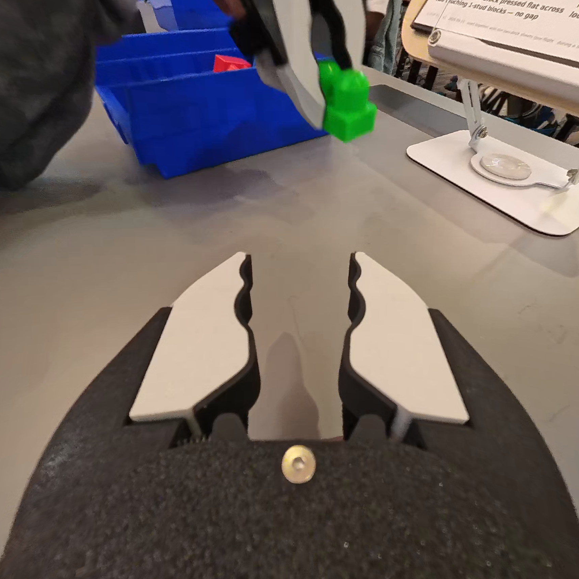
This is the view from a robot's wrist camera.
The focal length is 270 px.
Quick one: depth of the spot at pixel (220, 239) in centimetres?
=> 27.1cm
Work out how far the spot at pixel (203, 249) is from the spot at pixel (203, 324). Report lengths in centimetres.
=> 19.1cm
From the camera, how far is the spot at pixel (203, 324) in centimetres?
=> 8.7cm
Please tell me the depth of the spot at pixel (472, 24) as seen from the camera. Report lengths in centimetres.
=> 24.7cm
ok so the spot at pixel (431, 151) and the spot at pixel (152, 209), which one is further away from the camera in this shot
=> The spot at pixel (431, 151)
